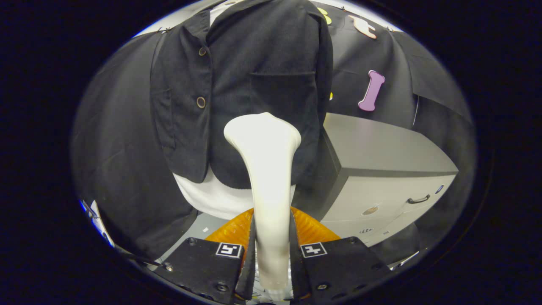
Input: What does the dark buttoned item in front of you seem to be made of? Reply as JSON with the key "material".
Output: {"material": "fabric"}
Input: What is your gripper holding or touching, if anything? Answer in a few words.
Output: A smooth white object with a flared end
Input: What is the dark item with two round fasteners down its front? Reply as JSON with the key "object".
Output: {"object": "jacket"}
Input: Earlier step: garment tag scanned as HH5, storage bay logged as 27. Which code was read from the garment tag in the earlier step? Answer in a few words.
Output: HH5
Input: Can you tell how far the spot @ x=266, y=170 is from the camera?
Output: About 0.128 m
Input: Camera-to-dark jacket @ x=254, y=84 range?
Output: About 0.182 m
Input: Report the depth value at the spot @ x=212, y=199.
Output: About 0.309 m
